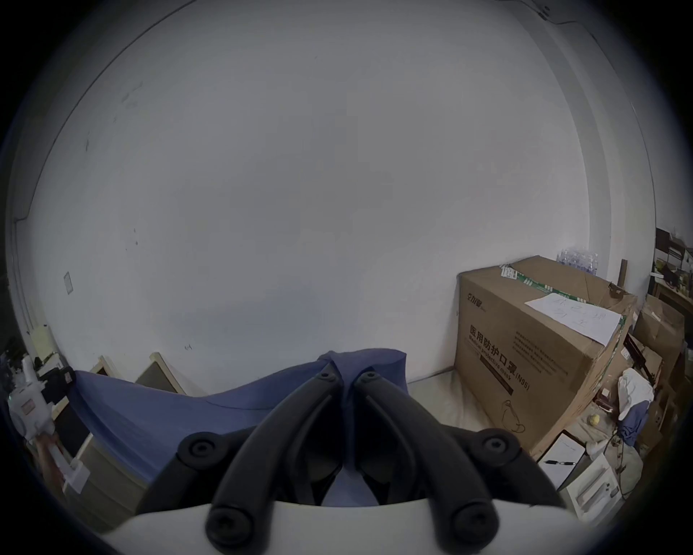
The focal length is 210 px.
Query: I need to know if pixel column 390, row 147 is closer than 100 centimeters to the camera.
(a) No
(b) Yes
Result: (b)
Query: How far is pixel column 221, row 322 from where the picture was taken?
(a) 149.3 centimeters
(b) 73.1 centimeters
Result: (b)
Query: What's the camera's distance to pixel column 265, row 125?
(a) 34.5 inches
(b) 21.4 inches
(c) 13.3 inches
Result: (b)
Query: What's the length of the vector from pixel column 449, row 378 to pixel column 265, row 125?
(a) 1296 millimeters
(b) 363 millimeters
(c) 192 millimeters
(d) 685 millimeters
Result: (a)
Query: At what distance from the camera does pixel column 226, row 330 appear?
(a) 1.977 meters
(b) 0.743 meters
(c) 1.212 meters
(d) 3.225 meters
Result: (b)
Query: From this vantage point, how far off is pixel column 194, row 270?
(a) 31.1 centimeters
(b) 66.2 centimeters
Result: (b)
